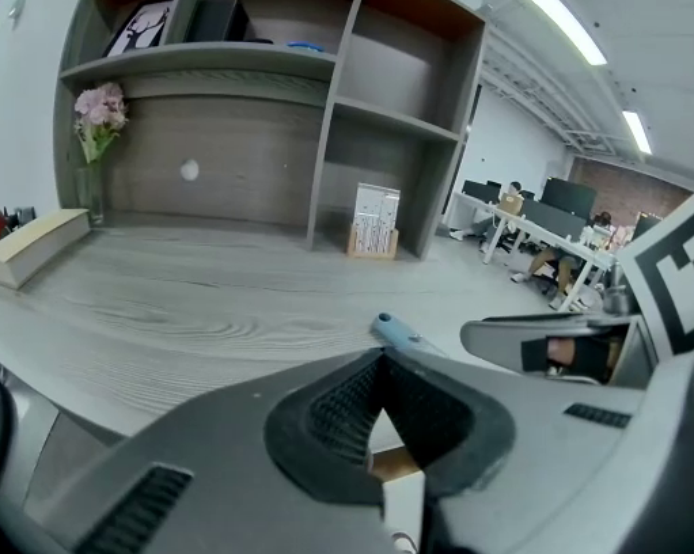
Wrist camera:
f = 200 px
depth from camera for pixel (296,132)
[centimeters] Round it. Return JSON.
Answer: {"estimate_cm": 37}
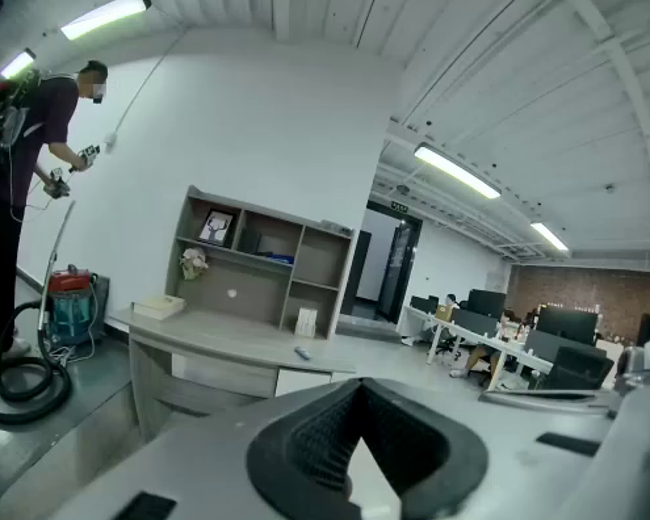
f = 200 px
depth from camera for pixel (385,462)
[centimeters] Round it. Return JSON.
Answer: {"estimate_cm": 7}
